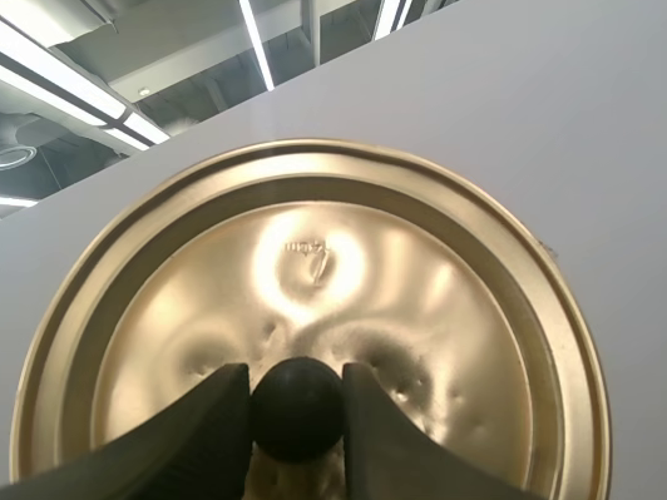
By my estimate, point (445, 110) is 18 cm from the camera.
The scene depth at point (186, 39) is 45 cm.
Point (589, 89) appears at a camera distance of 19 cm.
Looking through the camera, point (199, 1) is about 42 cm away.
